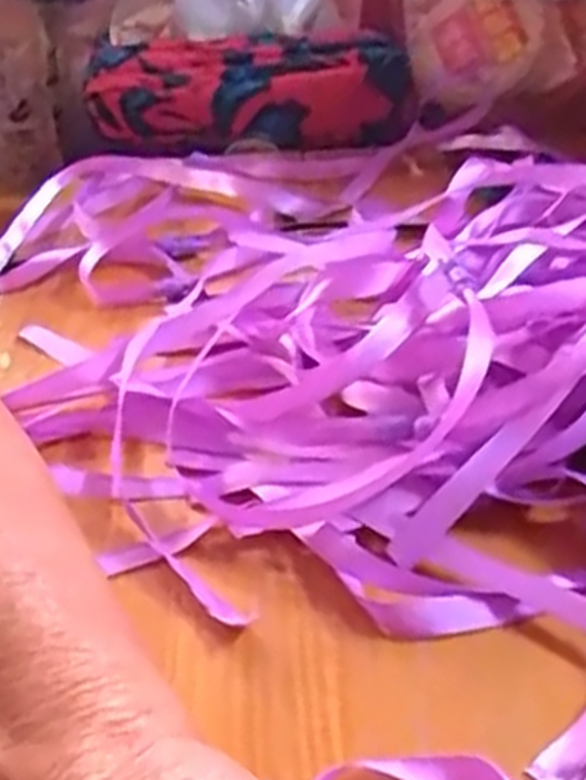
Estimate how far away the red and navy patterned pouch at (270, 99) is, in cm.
57.9
